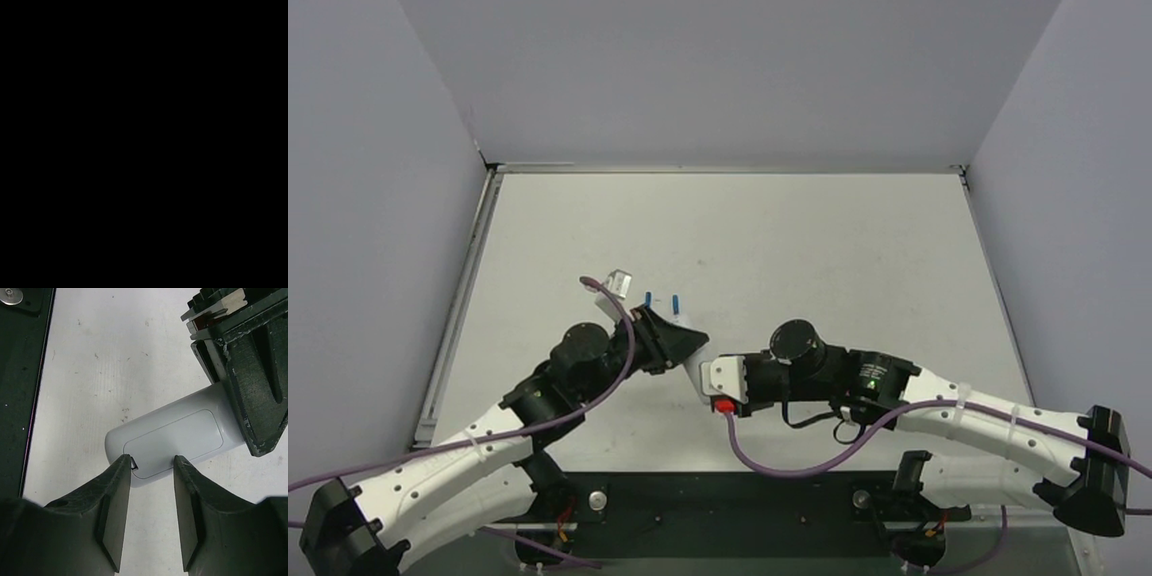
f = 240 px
Seen from the camera, the black base plate at x=2, y=378 lies at a depth of 11.8 inches.
Seen from the camera, pixel x=152, y=367 lies at a depth of 14.8 inches.
Judging by eye, pixel x=19, y=440 is 11.8 inches from the camera.
Seen from the camera, pixel x=76, y=443 lies at a depth of 12.7 inches.
Measured from the camera, pixel x=159, y=325 is 15.3 inches away.
The actual distance between pixel x=193, y=315 and the black base plate at x=2, y=378 is close to 10.6 inches.
The distance between the lens and pixel x=193, y=315 is 4.7 inches.
Pixel x=37, y=417 has a depth from the camera of 12.2 inches.
